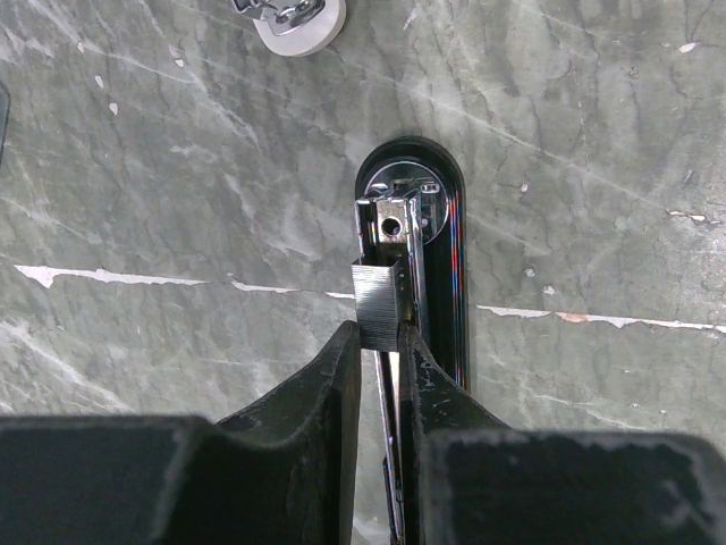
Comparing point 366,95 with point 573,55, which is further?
point 366,95

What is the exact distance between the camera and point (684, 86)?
0.133 metres

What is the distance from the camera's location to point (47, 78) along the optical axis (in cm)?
20.2

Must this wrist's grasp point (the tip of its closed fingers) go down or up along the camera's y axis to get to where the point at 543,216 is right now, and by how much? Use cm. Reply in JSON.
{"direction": "up", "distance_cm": 3.7}

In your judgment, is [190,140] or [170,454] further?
[190,140]

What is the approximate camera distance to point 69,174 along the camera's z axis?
0.700 feet

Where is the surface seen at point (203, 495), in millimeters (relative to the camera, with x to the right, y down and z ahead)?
(-10, 15, 33)

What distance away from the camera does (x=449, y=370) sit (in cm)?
17.4

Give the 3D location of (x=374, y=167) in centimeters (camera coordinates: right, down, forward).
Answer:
(0.4, -3.4, 16.1)

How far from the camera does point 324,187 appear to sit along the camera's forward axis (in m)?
0.178

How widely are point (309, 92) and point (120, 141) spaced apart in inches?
3.28

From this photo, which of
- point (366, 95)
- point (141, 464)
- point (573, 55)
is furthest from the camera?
point (366, 95)

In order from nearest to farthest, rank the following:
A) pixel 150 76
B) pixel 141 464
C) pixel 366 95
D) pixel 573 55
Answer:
pixel 141 464 < pixel 573 55 < pixel 366 95 < pixel 150 76

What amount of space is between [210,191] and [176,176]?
0.015m

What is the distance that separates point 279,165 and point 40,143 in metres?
0.109

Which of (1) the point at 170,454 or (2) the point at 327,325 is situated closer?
(1) the point at 170,454

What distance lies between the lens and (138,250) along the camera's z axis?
0.214 metres

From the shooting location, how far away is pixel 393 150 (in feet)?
0.523

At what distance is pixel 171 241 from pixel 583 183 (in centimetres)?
15.9

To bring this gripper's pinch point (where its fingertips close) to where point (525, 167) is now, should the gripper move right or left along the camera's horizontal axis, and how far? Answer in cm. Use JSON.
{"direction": "right", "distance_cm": 4.6}

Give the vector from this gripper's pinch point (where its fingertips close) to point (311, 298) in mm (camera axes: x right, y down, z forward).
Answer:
(-26, -8, 45)

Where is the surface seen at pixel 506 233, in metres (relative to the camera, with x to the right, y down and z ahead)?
(0.049, -0.013, 0.162)

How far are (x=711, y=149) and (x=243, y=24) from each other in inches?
6.10

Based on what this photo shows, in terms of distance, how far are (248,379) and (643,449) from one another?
7.85 inches

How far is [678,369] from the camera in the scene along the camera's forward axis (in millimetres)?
157

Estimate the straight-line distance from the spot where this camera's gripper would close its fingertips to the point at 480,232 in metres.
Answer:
0.049

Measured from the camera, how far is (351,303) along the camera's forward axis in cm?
18.9
